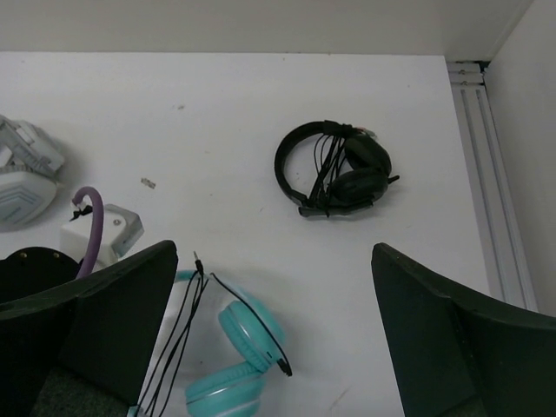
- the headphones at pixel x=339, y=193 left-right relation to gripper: right
